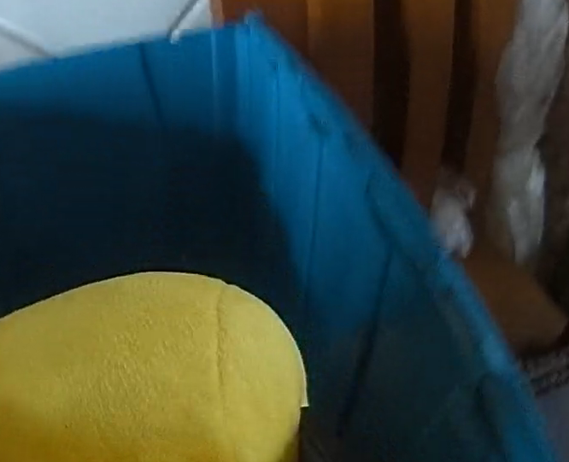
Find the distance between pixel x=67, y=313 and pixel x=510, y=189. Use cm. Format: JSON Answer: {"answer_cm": 99.9}
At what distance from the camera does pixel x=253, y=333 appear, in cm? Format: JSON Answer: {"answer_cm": 10.9}
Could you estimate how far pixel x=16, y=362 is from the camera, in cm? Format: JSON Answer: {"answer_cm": 9.6}
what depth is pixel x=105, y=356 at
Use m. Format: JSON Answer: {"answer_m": 0.095}
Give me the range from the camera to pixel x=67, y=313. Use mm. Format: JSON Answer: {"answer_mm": 104}
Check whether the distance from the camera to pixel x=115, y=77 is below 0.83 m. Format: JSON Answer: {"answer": true}
